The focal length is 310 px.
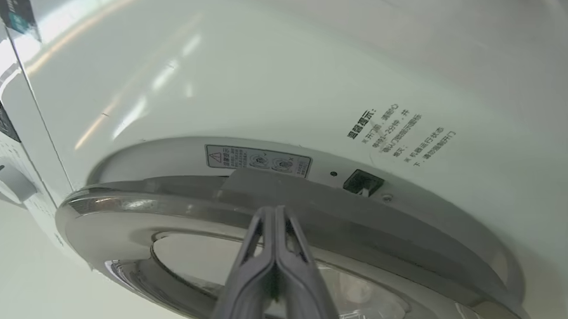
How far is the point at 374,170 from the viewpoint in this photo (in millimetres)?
154

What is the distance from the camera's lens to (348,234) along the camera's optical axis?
0.129 m

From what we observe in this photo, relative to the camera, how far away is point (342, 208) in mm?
137

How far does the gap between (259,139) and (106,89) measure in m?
0.091

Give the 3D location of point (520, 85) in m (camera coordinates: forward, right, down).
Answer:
(0.118, 0.087, -0.027)

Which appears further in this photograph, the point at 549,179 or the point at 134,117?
the point at 134,117

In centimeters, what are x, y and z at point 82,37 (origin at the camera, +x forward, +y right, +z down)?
(14.5, -9.9, -6.0)

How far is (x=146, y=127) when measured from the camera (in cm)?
17.0

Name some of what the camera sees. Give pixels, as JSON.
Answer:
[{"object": "latch", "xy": [360, 181]}]

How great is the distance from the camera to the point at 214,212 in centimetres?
13.5

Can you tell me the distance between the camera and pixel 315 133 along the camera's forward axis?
0.484 feet

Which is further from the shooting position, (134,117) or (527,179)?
(134,117)

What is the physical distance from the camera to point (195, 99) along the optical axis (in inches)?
5.89

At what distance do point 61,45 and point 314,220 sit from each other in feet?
0.499

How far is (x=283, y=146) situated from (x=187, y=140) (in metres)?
0.054

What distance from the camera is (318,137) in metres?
0.149

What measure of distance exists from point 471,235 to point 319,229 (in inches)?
3.57
